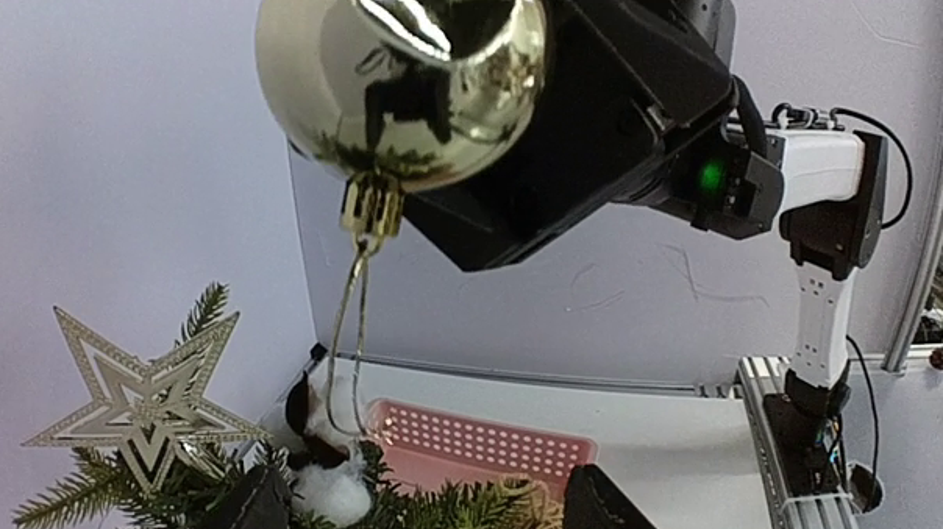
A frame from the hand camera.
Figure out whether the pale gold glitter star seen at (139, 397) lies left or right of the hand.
left
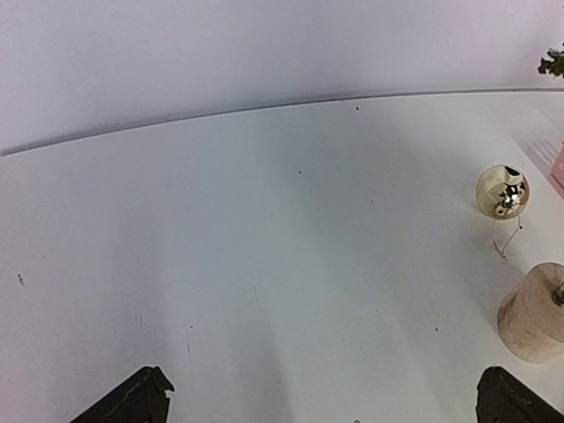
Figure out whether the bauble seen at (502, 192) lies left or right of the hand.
right
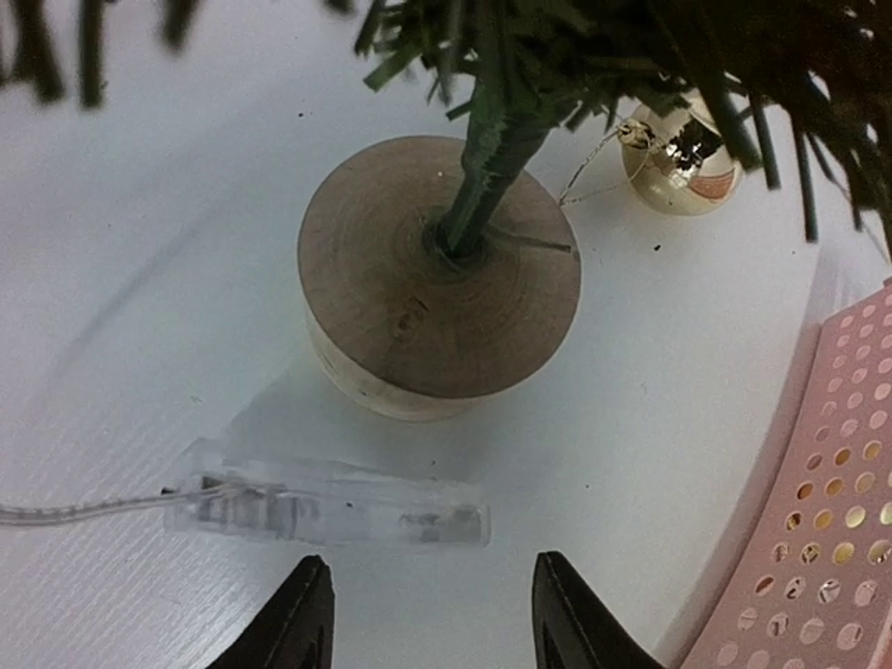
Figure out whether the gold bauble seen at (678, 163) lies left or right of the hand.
right
